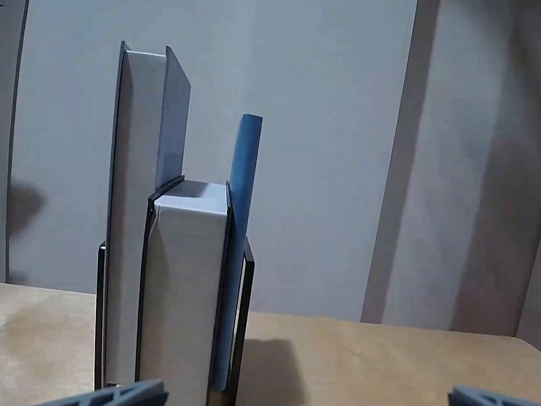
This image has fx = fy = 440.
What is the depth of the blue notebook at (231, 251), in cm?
30.1
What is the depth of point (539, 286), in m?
1.753
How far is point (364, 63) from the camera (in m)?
1.359
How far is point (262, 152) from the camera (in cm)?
138.3
